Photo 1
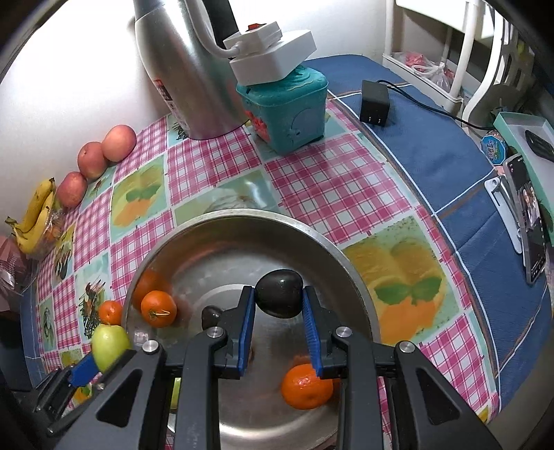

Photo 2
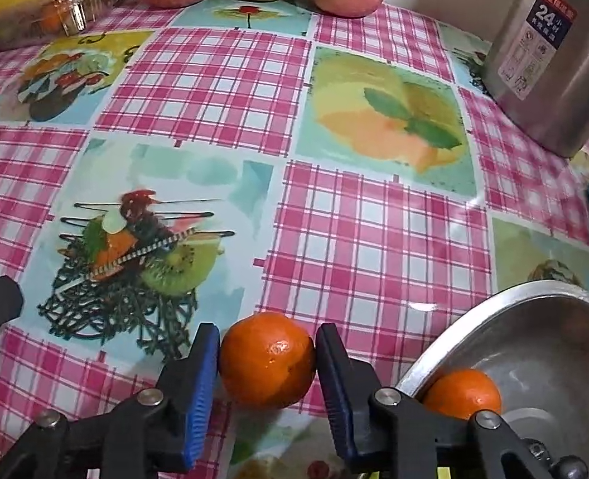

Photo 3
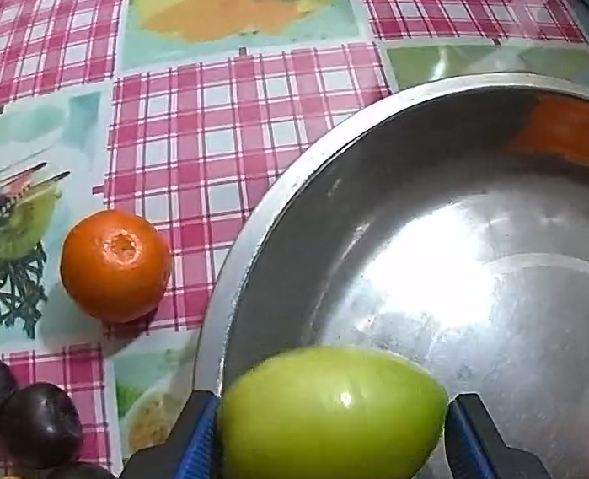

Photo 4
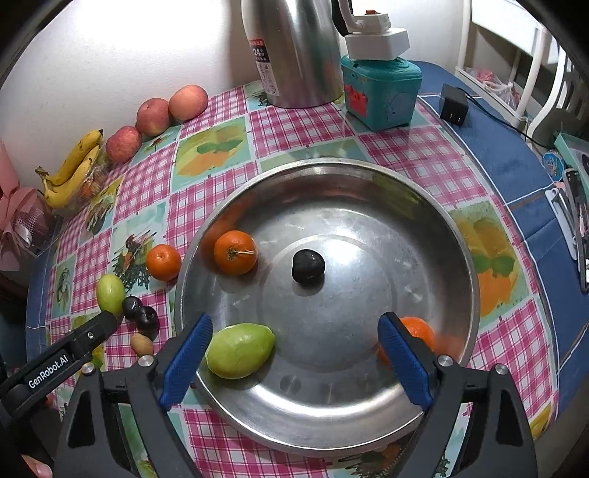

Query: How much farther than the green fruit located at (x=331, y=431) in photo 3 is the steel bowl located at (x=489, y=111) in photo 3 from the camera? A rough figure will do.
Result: 0.08 m
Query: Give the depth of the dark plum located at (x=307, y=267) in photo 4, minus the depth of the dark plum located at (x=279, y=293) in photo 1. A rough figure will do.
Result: 0.06 m
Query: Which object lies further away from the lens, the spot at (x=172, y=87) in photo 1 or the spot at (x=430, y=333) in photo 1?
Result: the spot at (x=172, y=87) in photo 1
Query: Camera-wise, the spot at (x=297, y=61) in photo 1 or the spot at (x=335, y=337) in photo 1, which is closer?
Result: the spot at (x=335, y=337) in photo 1
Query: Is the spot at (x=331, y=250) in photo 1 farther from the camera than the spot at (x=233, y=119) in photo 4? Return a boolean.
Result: false
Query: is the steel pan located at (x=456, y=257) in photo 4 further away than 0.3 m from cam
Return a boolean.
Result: false
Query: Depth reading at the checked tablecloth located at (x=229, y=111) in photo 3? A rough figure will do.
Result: 0.21 m
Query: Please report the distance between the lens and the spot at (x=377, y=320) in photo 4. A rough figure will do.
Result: 0.16 m
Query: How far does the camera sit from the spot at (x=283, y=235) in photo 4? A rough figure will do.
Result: 0.20 m
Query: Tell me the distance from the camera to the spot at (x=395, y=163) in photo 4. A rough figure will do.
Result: 0.21 m
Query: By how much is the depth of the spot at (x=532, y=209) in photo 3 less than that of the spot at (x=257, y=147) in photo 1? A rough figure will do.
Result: 0.06 m
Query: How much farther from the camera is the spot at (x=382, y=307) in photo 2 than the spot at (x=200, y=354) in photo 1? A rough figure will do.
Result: 0.09 m
